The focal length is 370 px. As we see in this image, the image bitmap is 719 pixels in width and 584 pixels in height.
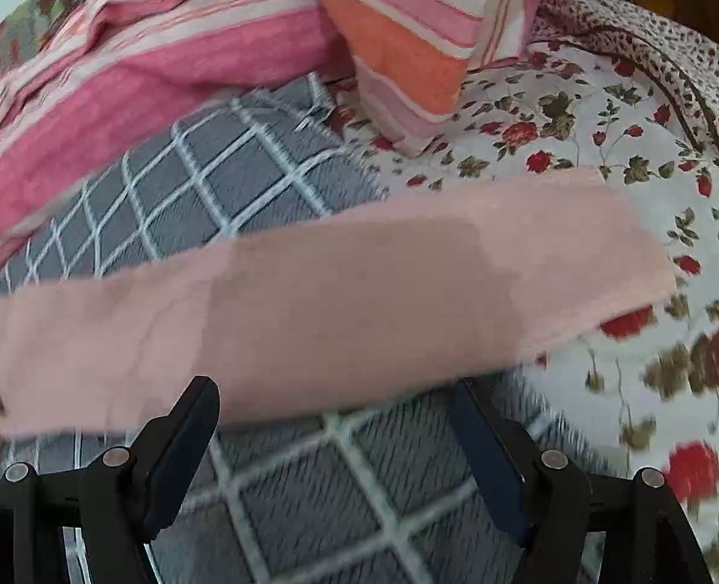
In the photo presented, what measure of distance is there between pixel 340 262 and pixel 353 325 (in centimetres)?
2.8

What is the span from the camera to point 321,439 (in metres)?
0.109

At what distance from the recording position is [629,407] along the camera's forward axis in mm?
83

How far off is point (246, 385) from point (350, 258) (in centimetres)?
6.2

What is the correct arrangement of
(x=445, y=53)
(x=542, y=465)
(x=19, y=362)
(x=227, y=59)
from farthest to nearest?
(x=227, y=59)
(x=19, y=362)
(x=445, y=53)
(x=542, y=465)

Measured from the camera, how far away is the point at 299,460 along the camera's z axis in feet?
0.349

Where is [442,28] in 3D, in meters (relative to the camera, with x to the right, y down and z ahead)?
(0.035, -0.103, 0.118)

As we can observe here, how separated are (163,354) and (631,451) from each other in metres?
0.171

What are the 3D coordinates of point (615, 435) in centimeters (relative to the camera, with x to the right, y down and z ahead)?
(7.2, 4.0, 8.1)

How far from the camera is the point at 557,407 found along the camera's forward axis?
9.4 centimetres

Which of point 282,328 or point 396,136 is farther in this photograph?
point 396,136

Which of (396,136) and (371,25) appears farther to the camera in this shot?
(396,136)

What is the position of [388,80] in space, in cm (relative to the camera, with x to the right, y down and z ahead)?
(1.5, -10.2, 16.1)

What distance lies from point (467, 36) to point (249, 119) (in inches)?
4.95

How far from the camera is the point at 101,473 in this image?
6.2cm

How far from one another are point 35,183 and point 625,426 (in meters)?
0.399

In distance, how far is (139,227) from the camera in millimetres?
186

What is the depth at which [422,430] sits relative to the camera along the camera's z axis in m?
0.104

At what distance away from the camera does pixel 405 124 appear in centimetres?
17.4

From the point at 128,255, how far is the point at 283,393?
133 millimetres

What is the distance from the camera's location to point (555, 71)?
0.596 ft

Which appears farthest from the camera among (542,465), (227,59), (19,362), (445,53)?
(227,59)

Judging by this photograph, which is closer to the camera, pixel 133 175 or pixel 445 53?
pixel 445 53
